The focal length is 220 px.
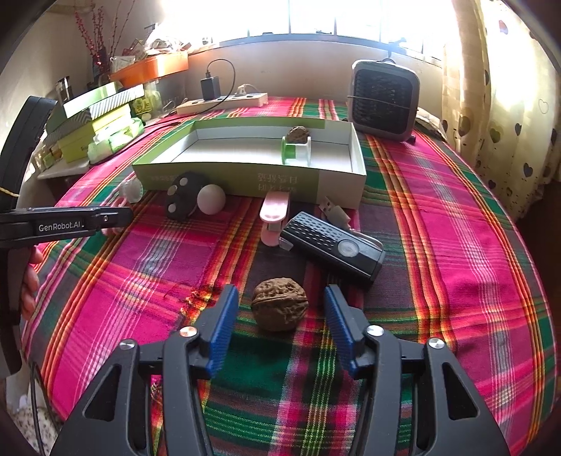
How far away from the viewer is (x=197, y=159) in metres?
0.255

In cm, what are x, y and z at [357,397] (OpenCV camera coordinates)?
(4.0, 8.2, 8.1)

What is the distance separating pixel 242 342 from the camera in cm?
10.6

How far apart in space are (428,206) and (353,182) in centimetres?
9.9

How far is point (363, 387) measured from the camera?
0.083m

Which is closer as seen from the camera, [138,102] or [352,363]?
[352,363]

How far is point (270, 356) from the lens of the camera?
0.100 metres

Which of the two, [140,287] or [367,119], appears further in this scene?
[367,119]

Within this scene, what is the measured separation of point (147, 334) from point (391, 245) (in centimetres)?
18.2

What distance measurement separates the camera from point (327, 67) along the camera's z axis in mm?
488

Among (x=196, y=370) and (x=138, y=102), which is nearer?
(x=196, y=370)

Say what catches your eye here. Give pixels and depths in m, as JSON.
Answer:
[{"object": "open green-and-white box", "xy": [224, 179], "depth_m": 0.181}, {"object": "brown walnut", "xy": [279, 309], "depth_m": 0.100}, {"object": "green-ended spool", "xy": [296, 150], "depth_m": 0.211}, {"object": "white ball", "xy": [210, 199], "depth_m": 0.168}, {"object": "grey fan", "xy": [384, 100], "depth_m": 0.253}]

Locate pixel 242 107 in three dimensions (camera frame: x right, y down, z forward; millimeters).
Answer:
(-90, -313, 459)

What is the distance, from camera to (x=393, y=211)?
17.6 cm

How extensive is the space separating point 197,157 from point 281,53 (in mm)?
522

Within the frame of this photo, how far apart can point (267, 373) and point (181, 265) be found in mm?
95

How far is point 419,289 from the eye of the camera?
12.2 centimetres

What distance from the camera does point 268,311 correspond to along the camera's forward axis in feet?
0.328
